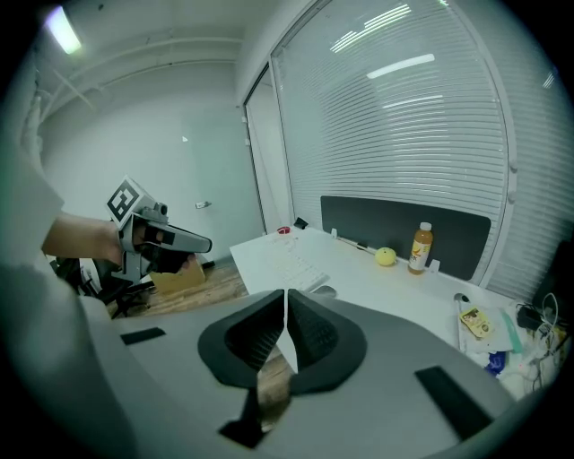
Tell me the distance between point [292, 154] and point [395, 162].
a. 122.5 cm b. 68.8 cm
b. 68.8 cm
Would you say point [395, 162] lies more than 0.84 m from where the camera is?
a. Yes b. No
b. No
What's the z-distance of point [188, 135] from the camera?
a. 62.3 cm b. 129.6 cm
b. 129.6 cm
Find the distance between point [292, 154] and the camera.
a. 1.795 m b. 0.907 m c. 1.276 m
b. 0.907 m
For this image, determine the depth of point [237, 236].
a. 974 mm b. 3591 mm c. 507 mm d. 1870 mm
d. 1870 mm
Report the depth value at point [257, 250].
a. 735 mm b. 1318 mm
a. 735 mm
